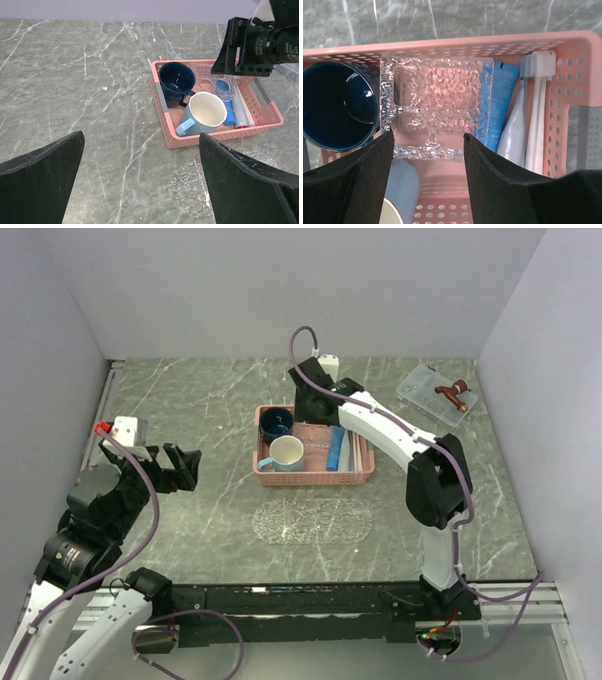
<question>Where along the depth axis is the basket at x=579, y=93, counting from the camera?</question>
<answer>0.187 m</answer>
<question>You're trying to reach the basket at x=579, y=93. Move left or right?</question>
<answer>right</answer>
